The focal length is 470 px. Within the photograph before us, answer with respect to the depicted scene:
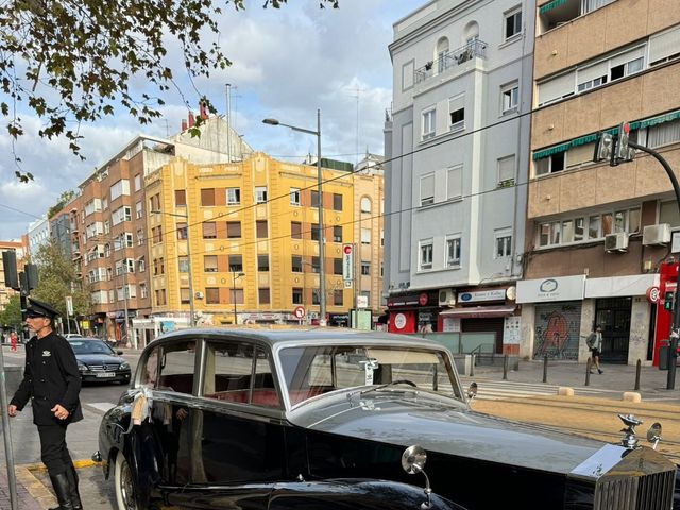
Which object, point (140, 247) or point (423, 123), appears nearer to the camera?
point (423, 123)

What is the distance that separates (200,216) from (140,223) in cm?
758

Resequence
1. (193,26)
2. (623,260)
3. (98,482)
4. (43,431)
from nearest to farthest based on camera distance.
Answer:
(43,431), (98,482), (193,26), (623,260)

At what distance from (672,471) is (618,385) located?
473 inches

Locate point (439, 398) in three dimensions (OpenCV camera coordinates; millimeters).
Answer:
(664, 963, 3123)

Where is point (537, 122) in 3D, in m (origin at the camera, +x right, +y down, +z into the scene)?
(7.88, -5.29, 18.66)

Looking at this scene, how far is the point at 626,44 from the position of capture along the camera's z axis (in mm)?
16000

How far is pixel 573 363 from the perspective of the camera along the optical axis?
56.3ft

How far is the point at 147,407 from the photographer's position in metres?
3.63

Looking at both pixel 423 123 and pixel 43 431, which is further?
pixel 423 123

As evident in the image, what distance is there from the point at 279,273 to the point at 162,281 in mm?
10262

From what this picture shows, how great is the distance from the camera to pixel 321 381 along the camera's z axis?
110 inches

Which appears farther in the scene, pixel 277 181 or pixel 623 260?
pixel 277 181

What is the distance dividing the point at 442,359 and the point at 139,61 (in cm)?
505

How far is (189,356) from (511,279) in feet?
59.4

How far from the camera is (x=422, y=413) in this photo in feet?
8.66

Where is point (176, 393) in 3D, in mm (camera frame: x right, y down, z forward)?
(-1196, 1017, 3424)

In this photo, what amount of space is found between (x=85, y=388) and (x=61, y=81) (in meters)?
9.20

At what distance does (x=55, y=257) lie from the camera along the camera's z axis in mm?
45969

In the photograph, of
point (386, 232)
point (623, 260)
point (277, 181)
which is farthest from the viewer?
point (277, 181)

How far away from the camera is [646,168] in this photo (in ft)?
50.1

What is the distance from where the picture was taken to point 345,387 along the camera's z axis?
2.87m

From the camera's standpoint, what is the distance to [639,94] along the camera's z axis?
51.1 feet
